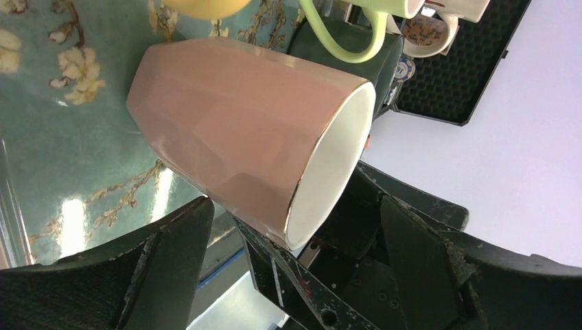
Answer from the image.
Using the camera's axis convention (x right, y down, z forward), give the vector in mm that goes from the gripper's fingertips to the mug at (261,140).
(-13, -29, -33)
